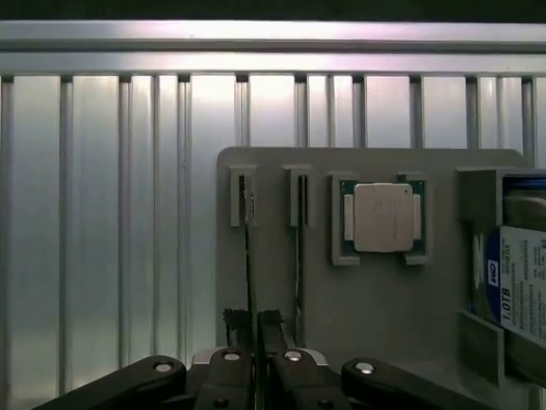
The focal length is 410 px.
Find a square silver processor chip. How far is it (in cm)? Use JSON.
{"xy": [383, 204], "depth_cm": 25.8}
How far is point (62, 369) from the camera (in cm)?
27.0
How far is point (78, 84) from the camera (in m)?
0.276
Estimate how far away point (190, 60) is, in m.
0.279
